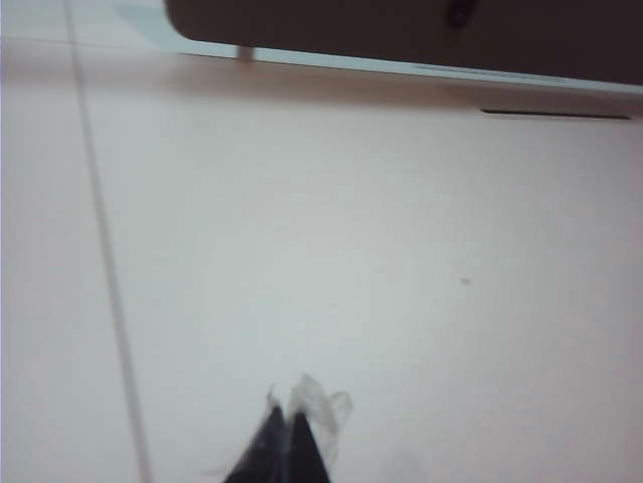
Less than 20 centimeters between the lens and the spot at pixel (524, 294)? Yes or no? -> no
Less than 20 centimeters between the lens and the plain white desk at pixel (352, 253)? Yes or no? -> no
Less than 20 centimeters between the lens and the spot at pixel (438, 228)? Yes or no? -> no
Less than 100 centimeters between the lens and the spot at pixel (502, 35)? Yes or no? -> yes
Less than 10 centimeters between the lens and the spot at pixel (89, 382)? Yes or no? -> no
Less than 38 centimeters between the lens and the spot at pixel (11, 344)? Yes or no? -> yes
